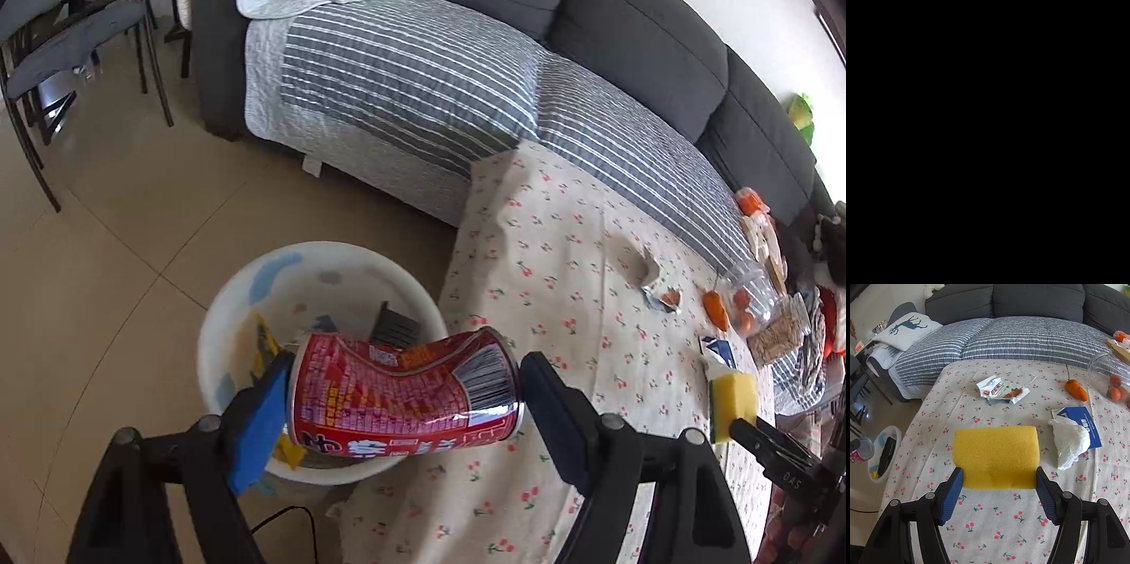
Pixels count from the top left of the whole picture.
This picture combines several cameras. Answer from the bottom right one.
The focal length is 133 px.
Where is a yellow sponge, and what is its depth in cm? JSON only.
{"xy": [996, 456], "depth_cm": 11.3}
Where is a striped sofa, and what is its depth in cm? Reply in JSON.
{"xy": [1019, 338], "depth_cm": 34.1}
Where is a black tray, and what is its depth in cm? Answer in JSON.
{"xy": [887, 454], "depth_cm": 26.0}
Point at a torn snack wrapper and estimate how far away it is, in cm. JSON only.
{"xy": [1003, 390], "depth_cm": 27.9}
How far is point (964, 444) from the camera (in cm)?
12.0
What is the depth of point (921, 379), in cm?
53.3
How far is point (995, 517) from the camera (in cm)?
16.9
